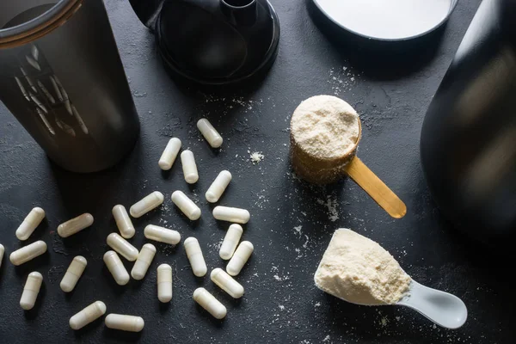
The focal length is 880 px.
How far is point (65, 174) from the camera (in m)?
0.518
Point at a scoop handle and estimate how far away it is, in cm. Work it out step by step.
Pixel: (376, 188)
Endpoints: (349, 162), (404, 215)
Size in the image = sqrt((404 - 349)^2 + (215 - 162)^2) = 76 px
Real size: about 4.2 cm
Distance = focal length * real size / size in the image = 880 * 4.2 / 76 = 48.6 cm
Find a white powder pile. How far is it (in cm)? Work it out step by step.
Pixel: (360, 271)
Endpoints: (323, 255), (407, 291)
Size in the image = sqrt((407 - 323)^2 + (291 - 255)^2) = 91 px
Real size: about 4.9 cm
Distance = focal length * real size / size in the image = 880 * 4.9 / 91 = 47.4 cm
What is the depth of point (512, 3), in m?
0.403
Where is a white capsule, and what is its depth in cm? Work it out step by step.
Pixel: (125, 322)
Endpoints: (105, 320), (144, 325)
Size in the image = sqrt((144 - 105)^2 + (325 - 320)^2) = 39 px
Real size: about 2.1 cm
Distance = focal length * real size / size in the image = 880 * 2.1 / 39 = 47.4 cm
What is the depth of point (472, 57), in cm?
42.8
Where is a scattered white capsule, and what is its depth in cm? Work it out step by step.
Pixel: (195, 256)
Endpoints: (188, 237), (201, 276)
Size in the image = sqrt((201 - 188)^2 + (276 - 237)^2) = 41 px
Real size: about 2.3 cm
Distance = focal length * real size / size in the image = 880 * 2.3 / 41 = 49.4 cm
